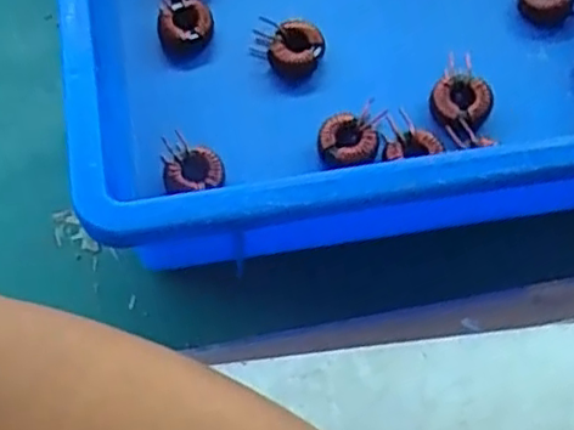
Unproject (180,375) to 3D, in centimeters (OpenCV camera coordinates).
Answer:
(-3.2, 4.9, 23.4)

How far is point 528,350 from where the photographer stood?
0.981 ft

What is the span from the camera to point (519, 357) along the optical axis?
298mm

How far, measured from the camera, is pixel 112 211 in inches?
10.90

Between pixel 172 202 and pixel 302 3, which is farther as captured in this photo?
pixel 302 3

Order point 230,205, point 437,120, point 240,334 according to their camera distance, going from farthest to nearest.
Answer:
point 437,120
point 240,334
point 230,205

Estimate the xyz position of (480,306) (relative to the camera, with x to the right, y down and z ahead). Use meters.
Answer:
(0.085, 0.041, 0.351)

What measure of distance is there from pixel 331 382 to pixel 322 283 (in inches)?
2.62

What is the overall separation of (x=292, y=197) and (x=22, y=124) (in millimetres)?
174

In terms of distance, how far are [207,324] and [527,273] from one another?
14.3 cm

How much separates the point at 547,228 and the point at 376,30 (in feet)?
0.439

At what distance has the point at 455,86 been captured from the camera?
0.381 m

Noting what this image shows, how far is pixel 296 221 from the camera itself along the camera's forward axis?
29.2 centimetres

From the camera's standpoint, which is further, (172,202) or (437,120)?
(437,120)

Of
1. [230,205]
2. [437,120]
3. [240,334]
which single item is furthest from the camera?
[437,120]

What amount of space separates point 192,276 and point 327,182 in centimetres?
9.4

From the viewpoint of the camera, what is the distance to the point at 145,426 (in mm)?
217

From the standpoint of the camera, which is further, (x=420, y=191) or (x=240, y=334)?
(x=240, y=334)

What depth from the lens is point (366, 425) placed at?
0.283 m

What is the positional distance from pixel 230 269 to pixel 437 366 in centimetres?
10.2

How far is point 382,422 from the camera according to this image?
0.283 m

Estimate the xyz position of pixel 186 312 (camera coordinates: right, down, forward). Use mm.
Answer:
(-45, 44, 347)

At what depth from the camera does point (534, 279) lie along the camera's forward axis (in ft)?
1.165
